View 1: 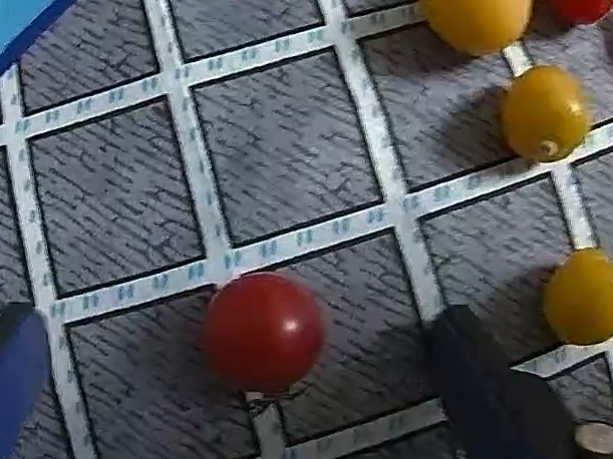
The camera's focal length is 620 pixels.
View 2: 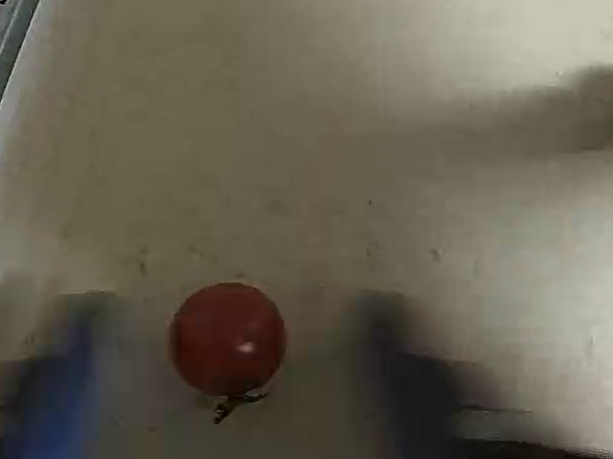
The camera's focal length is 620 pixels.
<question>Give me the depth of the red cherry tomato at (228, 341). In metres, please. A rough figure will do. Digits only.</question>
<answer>0.11</answer>
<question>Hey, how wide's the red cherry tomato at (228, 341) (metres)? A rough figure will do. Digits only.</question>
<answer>0.02</answer>
